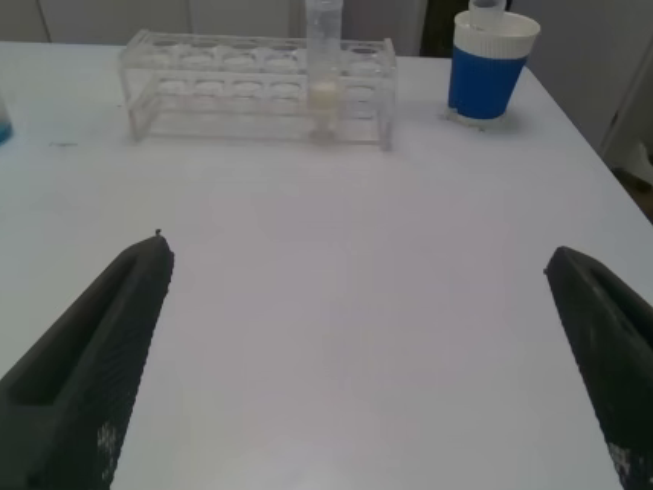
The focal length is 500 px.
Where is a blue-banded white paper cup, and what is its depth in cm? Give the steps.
Location: (493, 48)
Edge pixels: (453, 65), (521, 71)
Apparent size = √((521 - 453)² + (71 - 65)²) = 68 px
Physical size ≈ 6.3 cm
Depth = focal length × physical size / apparent size = 500 × 6.3 / 68 = 46.3 cm
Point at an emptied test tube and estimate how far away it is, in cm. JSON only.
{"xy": [327, 40], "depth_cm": 41.8}
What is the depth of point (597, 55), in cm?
138.7
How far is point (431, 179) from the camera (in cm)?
42.0
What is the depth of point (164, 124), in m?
0.473
